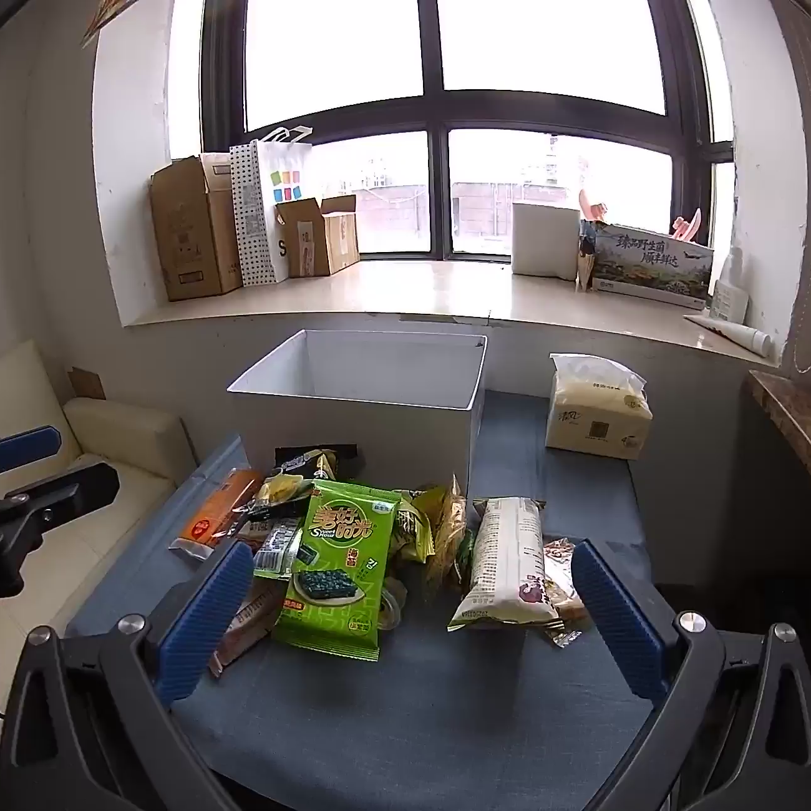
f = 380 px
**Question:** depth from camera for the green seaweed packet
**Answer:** Approx. 285 mm.

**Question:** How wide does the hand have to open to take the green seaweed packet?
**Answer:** Approx. 72 mm.

